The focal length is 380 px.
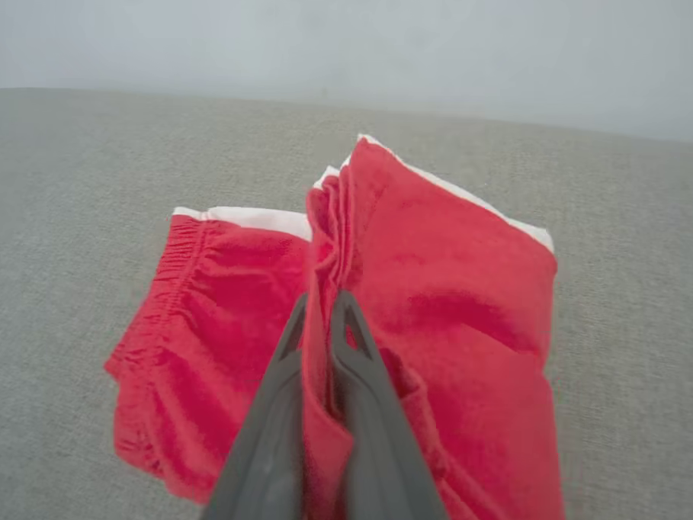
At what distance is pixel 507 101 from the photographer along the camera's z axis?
1.507ft

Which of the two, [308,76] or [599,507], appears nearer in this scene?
[599,507]

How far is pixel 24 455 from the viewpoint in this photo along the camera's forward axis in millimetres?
175

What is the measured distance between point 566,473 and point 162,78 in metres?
0.646

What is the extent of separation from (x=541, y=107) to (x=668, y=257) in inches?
11.67

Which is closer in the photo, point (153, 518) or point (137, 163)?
point (153, 518)

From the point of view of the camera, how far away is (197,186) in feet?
0.910

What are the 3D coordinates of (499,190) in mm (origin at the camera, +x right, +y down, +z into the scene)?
(105, -47, 261)

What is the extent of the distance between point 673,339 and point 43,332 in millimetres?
350

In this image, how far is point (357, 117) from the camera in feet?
1.092

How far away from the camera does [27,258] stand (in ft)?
0.813

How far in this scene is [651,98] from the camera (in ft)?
1.352

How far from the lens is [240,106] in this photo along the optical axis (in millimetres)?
354

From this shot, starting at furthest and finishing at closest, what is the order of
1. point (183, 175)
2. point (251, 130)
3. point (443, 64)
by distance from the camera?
point (443, 64) → point (251, 130) → point (183, 175)

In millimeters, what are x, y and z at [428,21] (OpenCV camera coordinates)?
(87, -254, 419)

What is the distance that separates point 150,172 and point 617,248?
327mm

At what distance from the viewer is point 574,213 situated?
244 millimetres

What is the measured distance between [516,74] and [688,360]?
14.24 inches

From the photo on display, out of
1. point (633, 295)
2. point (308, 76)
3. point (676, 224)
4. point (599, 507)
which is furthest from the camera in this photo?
point (308, 76)

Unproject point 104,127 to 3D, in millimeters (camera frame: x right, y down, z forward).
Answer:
(-222, -121, 345)

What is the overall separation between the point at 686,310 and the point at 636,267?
0.033 meters

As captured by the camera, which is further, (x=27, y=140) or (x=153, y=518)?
(x=27, y=140)

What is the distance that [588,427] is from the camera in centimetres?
16.3
